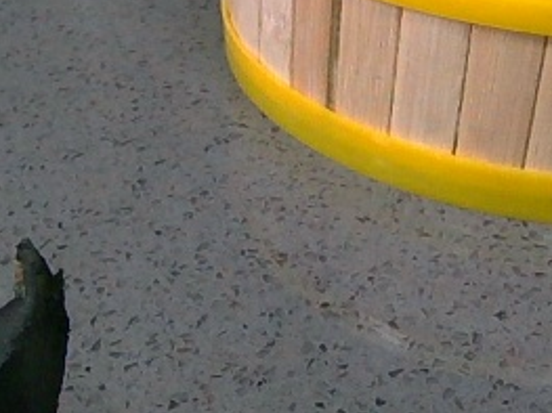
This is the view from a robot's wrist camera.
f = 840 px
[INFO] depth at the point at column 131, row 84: 268 mm
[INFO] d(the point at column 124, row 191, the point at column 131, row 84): 58 mm
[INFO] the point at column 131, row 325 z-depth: 185 mm
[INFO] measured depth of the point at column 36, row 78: 270 mm
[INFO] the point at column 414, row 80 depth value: 203 mm
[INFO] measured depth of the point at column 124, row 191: 223 mm
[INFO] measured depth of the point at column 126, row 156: 236 mm
